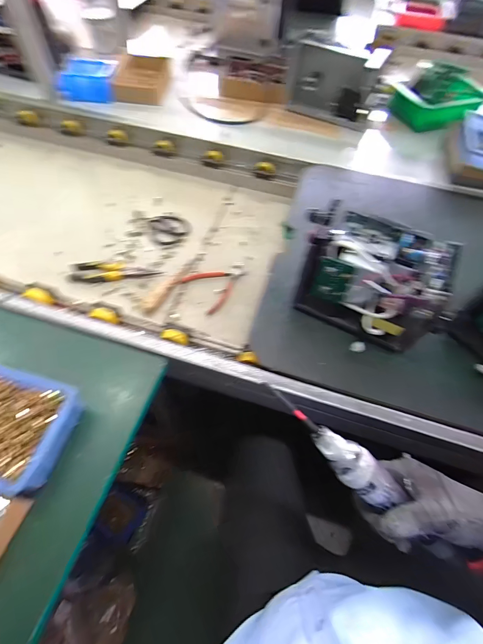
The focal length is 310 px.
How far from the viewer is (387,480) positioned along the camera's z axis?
13.83 inches

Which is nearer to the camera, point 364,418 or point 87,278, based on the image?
point 364,418

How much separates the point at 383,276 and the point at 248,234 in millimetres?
391

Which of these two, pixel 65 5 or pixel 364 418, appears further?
pixel 65 5

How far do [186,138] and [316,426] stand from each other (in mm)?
845

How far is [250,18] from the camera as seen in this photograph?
3.377 ft

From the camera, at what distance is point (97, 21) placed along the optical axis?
1028 mm

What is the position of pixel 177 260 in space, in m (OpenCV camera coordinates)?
(-0.147, -0.140, 0.722)

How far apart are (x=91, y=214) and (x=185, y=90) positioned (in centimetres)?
54.7

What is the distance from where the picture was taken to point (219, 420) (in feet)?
2.680

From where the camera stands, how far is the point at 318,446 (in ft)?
1.129

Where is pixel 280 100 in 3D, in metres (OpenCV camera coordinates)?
(0.109, -0.618, 0.879)

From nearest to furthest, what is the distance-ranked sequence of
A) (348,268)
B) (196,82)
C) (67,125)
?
(348,268), (67,125), (196,82)

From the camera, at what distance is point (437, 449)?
50.9cm

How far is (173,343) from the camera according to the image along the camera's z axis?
537 mm

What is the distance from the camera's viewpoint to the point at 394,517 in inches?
13.12

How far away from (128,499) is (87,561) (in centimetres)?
18.3

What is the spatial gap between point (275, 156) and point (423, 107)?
46.7cm

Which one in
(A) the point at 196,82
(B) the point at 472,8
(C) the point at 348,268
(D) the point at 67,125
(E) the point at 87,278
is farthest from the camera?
(B) the point at 472,8

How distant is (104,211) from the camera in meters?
0.793

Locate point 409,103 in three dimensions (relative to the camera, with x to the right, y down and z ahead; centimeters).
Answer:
(49.5, -64.6, 93.0)

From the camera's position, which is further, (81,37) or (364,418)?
(81,37)

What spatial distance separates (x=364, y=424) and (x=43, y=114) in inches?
47.00
